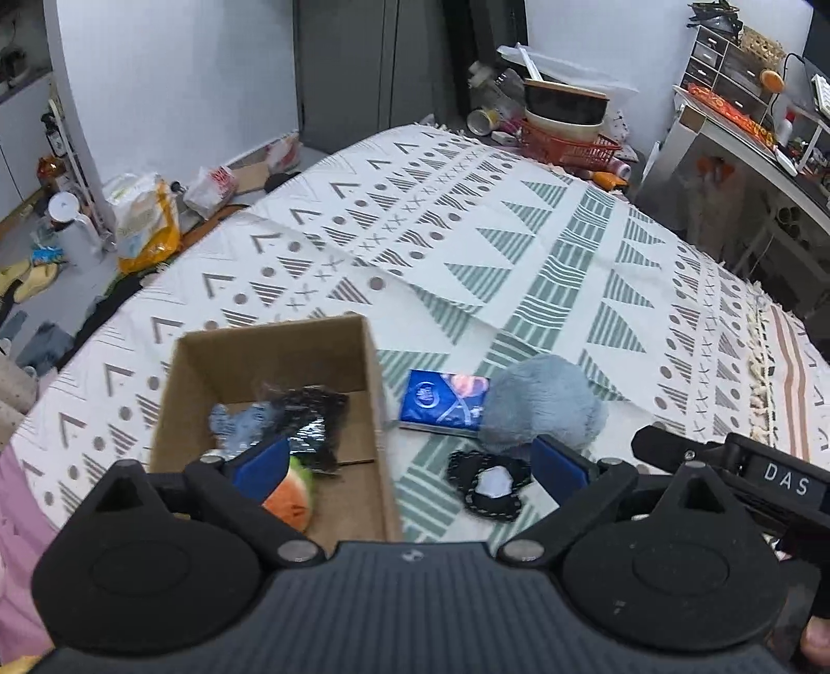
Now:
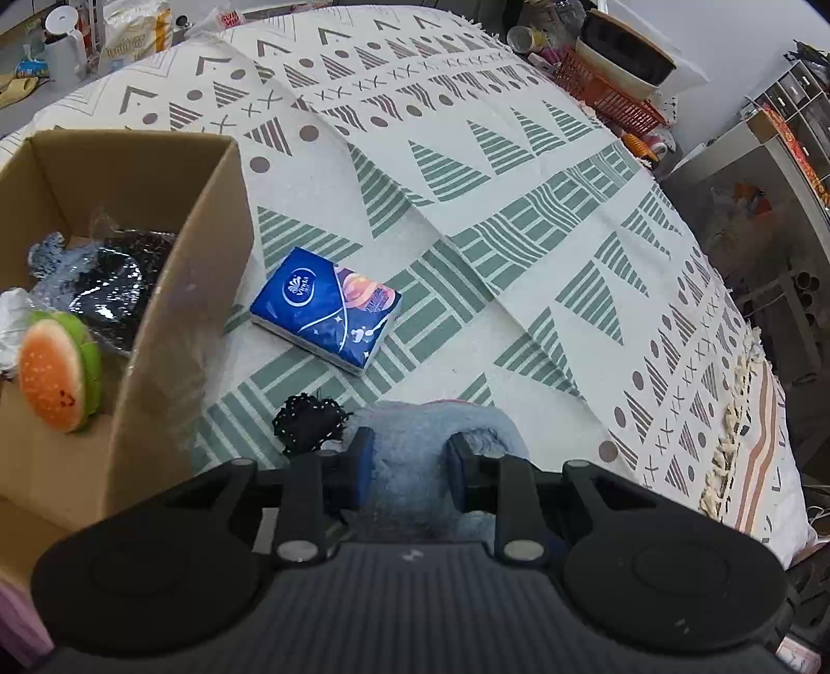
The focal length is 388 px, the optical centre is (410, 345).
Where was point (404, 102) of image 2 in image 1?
[426, 231]
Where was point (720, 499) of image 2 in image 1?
[767, 431]
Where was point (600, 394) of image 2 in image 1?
[641, 393]
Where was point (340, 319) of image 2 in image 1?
[461, 406]
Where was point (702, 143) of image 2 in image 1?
[656, 143]
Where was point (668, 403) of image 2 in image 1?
[696, 378]
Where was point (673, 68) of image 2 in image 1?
[607, 100]
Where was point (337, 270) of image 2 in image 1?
[444, 376]
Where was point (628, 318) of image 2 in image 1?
[643, 330]
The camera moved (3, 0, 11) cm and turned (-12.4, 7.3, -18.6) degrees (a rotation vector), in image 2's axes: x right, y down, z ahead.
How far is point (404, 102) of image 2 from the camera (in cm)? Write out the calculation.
Same point in image 1: (426, 231)
Lens distortion: too large to triangulate
Estimated depth ≈ 32.0 cm
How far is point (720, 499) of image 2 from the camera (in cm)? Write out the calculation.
Same point in image 1: (767, 431)
Lens distortion: too large to triangulate
Estimated depth ≈ 27.2 cm
